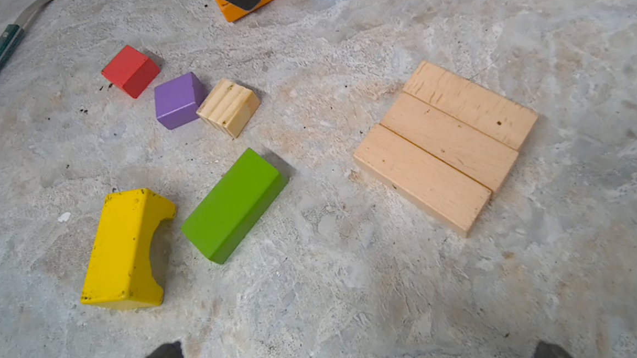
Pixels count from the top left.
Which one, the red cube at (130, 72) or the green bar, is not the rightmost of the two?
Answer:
the red cube
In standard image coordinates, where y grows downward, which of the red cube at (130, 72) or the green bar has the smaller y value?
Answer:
the red cube
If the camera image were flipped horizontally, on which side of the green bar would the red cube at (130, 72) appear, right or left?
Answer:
right
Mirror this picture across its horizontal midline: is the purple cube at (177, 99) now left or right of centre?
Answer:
left
